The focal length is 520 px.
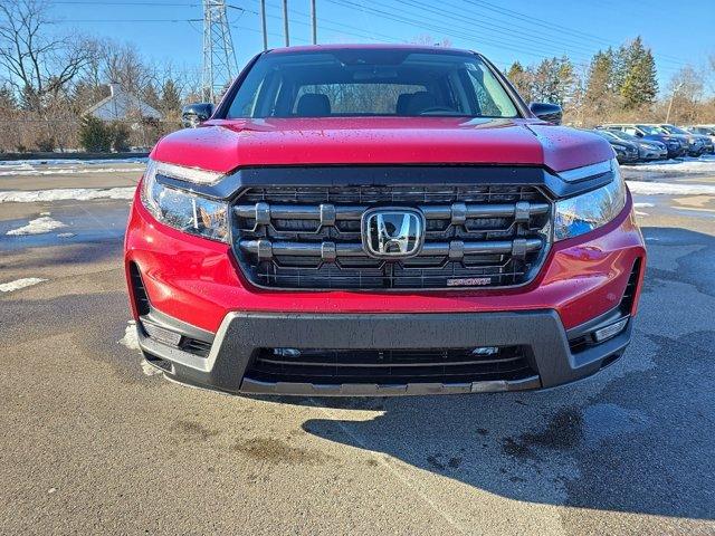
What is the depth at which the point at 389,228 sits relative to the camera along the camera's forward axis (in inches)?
72.9

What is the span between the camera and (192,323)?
1959 millimetres

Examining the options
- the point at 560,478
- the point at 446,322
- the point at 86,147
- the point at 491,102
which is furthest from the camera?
the point at 86,147

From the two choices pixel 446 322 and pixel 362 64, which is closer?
pixel 446 322

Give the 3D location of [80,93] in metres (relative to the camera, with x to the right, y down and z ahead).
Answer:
(-24.93, -15.76, 46.78)

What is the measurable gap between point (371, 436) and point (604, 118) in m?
73.0

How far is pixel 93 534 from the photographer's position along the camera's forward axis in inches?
73.4

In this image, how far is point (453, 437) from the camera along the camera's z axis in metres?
2.47

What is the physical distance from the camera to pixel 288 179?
185 centimetres

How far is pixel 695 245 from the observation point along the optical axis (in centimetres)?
655

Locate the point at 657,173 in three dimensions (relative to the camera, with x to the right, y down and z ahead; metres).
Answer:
(10.77, -3.39, 18.62)

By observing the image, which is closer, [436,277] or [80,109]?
[436,277]

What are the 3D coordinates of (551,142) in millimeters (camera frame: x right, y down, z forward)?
(778, -504, 2082)

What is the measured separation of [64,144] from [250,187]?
3048cm

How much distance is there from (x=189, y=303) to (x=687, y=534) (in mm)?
2008

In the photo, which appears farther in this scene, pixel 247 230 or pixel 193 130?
pixel 193 130

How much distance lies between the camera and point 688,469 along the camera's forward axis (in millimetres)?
2227

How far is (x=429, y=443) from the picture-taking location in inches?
95.2

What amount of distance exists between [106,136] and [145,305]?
28252 millimetres

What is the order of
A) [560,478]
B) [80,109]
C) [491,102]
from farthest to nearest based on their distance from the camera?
[80,109] > [491,102] > [560,478]

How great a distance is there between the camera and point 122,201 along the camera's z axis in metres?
10.4

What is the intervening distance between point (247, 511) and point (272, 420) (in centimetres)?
65

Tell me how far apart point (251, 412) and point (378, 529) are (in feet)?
3.35
